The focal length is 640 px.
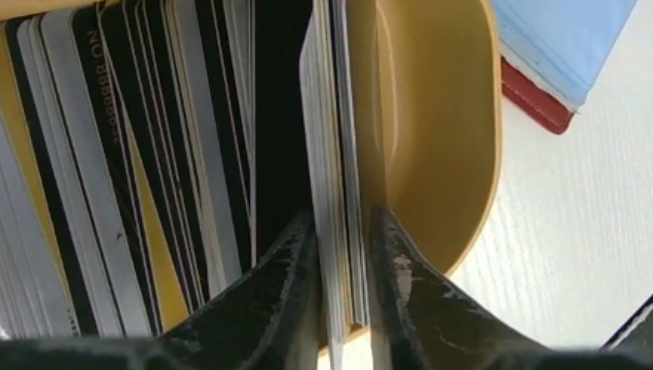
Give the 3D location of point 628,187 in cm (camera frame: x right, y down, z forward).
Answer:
(14.6, 0.1, 30.3)

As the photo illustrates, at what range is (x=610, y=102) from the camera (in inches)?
10.75

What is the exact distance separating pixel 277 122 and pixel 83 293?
56mm

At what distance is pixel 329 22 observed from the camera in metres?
0.133

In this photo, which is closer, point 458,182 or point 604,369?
point 604,369

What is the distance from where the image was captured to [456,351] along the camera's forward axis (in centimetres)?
7.0

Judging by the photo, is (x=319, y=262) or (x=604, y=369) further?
(x=319, y=262)

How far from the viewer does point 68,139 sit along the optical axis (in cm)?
12.9

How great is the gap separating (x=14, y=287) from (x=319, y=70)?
0.076 m

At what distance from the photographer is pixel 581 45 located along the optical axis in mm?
234

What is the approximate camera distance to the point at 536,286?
28.8 cm

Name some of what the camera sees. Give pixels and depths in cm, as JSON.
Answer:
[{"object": "tan tray", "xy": [450, 128], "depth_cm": 18.6}]

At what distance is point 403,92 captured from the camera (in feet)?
0.637

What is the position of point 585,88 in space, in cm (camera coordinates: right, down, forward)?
(10.1, -3.8, 24.4)

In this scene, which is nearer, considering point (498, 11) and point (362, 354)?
point (498, 11)

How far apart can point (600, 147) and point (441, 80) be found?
0.133 meters

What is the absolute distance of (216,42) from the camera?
0.137m

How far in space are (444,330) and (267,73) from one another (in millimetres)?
83
